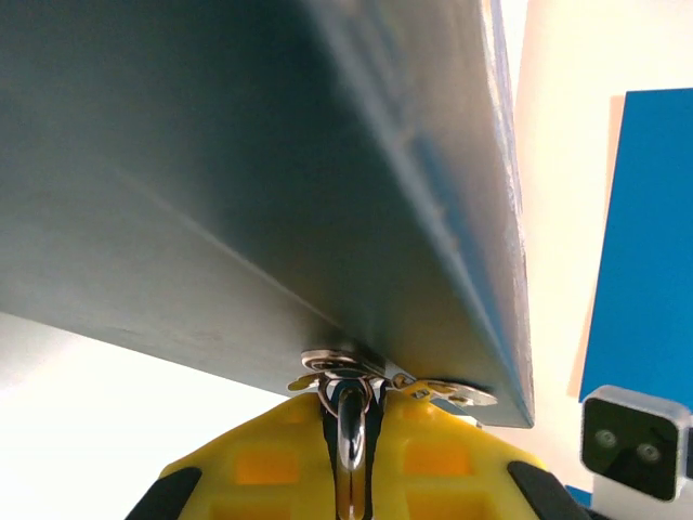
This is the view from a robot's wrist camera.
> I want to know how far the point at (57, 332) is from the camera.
The point at (57, 332) sits about 10.3 cm away.
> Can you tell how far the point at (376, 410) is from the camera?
The depth is 8.2 cm.
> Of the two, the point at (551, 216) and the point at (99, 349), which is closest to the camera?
The point at (99, 349) is closer.
